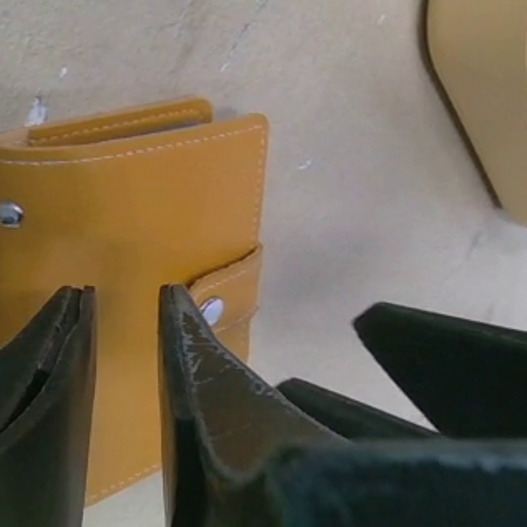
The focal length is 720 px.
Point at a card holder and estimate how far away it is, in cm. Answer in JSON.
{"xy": [125, 188], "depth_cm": 17.1}
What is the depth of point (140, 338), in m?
0.19
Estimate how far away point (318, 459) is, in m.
0.03
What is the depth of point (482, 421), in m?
0.18
